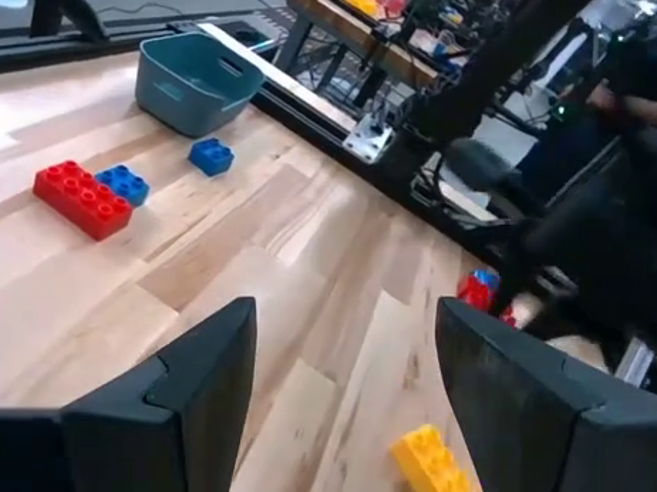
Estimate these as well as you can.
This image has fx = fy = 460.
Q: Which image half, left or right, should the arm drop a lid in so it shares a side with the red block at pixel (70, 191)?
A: left
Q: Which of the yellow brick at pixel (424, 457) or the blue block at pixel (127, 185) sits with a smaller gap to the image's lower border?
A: the yellow brick
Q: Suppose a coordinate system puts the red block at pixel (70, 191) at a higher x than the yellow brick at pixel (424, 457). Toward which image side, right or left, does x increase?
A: left
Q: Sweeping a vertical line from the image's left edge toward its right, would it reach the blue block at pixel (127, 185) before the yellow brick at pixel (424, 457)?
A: yes
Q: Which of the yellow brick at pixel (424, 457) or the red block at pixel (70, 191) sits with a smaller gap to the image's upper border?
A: the red block
